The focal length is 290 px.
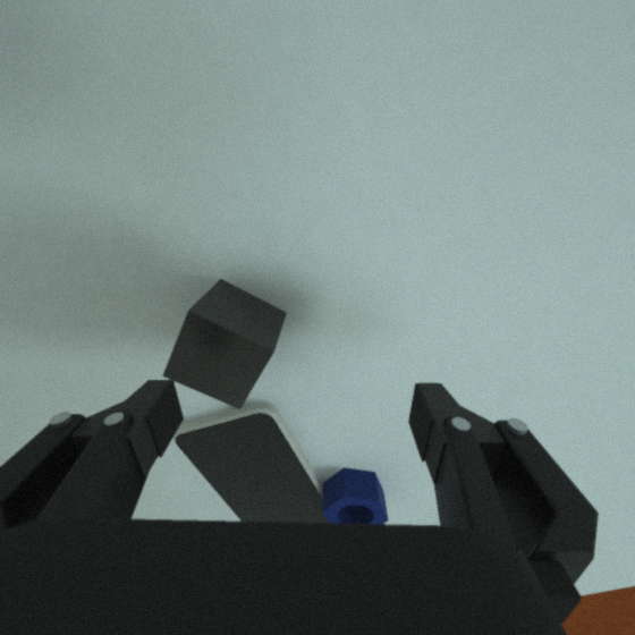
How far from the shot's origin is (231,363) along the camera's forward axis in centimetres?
12.3

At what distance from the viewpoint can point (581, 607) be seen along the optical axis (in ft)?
5.311

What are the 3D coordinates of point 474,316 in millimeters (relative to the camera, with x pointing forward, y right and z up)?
(148, 79, 0)

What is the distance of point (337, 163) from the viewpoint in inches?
4.72

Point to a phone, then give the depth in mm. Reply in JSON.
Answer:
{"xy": [254, 465], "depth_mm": 195}

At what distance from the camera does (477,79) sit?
0.347 feet

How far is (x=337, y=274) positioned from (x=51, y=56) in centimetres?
13.6

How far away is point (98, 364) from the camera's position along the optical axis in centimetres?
17.3

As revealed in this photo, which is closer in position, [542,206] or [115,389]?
[542,206]

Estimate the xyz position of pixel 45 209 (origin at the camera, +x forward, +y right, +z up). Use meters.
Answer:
(0.133, -0.123, 0.049)

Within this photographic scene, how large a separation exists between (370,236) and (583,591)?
0.381 metres

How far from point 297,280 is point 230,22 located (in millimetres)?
96

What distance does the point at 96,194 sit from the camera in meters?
0.130

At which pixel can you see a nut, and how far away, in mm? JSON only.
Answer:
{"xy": [354, 492], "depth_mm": 189}

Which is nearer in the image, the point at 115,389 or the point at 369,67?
the point at 369,67

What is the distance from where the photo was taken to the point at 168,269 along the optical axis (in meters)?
0.144

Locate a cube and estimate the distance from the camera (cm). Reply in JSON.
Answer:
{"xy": [225, 344], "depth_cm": 11.8}

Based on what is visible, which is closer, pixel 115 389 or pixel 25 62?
pixel 25 62

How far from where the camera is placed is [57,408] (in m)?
0.191
